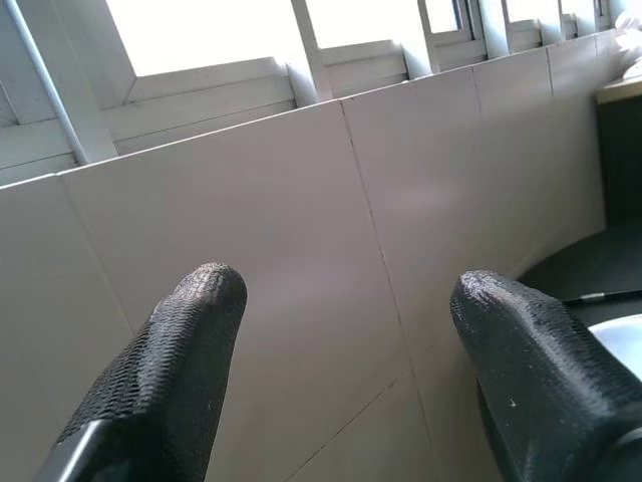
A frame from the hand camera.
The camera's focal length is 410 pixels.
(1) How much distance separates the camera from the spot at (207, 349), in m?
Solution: About 0.075 meters
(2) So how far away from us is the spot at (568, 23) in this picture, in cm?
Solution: About 81.3 centimeters
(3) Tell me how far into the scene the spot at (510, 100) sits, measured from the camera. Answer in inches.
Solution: About 19.1 inches
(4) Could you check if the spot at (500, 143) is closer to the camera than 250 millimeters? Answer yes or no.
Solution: No
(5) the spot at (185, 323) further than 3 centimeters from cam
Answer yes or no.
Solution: Yes
